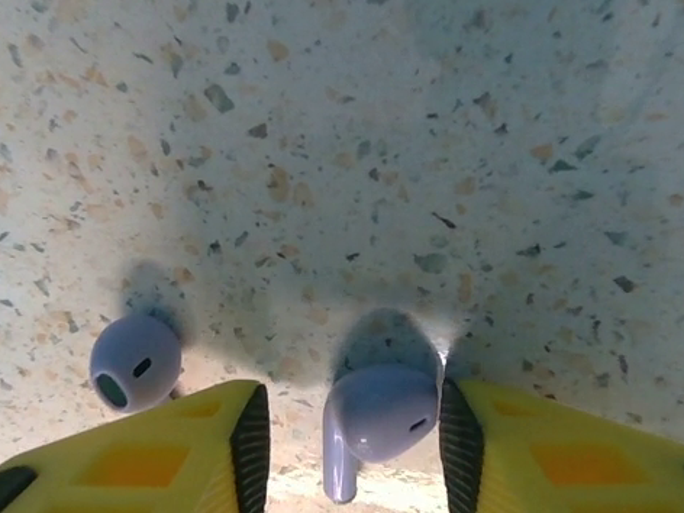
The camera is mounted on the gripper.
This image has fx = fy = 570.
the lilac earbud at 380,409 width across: 1.4 cm
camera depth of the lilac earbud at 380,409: 8.6 cm
